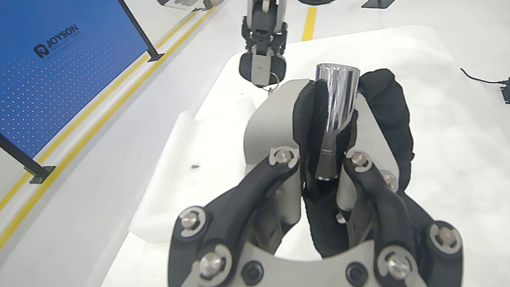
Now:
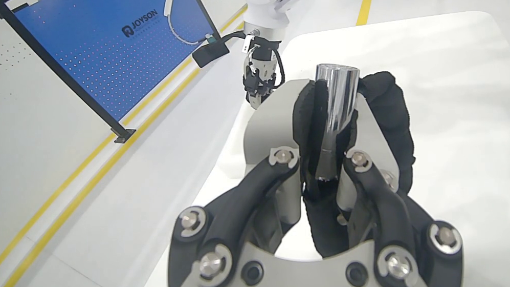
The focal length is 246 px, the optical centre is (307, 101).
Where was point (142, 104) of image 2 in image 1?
[64, 135]
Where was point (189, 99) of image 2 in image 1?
[120, 125]
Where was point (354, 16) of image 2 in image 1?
[299, 31]
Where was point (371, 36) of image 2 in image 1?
[316, 51]
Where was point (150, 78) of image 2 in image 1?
[72, 104]
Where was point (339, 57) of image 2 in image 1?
hidden
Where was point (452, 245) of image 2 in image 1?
on the gripper
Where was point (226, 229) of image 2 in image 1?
on the gripper
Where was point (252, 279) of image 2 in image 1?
on the gripper
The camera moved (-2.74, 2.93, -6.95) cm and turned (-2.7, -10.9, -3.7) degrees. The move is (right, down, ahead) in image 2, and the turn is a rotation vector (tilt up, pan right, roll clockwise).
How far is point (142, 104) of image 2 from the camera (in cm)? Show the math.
Match in image 1: (64, 135)
Lens distortion: too large to triangulate
Estimated depth ≈ 218.1 cm
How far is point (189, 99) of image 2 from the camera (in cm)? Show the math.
Match in image 1: (120, 125)
Lens distortion: too large to triangulate
Estimated depth ≈ 208.9 cm
